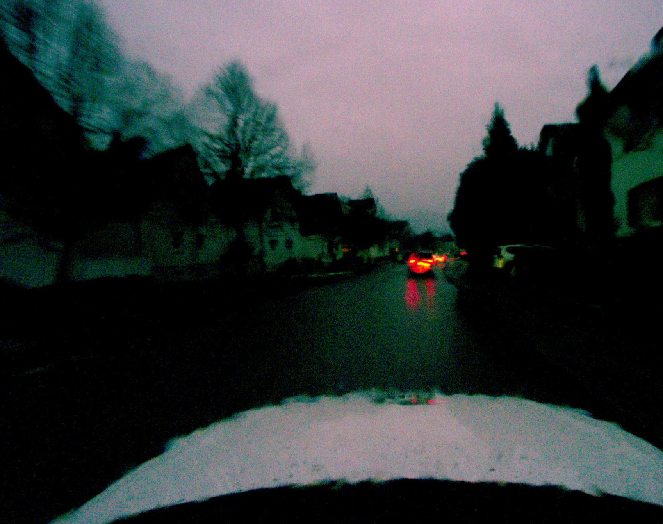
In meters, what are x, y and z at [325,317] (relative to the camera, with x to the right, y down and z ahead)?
(-0.10, 1.30, 9.17)

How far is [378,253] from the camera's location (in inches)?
3054

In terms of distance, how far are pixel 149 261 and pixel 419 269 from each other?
608 inches

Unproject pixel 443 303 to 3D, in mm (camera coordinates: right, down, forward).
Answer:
(3279, 1200, 10689)

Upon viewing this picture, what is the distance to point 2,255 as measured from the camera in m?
17.1

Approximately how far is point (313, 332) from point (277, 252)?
33.3 meters

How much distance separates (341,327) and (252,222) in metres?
31.6

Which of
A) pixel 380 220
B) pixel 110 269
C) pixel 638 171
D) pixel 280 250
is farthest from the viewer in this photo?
pixel 380 220

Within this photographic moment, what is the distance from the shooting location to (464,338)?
244 inches

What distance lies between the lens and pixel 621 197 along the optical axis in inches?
518

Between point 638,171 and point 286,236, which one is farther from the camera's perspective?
point 286,236

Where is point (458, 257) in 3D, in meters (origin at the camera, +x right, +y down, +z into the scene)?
(22.60, -0.61, 64.59)

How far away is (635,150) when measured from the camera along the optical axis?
12.1 m

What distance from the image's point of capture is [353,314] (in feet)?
30.8

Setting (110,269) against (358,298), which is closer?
(358,298)

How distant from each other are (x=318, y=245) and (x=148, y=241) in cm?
3022

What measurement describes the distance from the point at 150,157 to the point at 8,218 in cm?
1065

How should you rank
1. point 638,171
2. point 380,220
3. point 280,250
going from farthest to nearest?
point 380,220 > point 280,250 > point 638,171

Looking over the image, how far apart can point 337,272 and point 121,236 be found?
15360 millimetres

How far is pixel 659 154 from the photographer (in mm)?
10735

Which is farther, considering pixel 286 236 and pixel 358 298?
pixel 286 236

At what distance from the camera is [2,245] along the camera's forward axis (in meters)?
17.1

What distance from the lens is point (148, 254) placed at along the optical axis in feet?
80.5
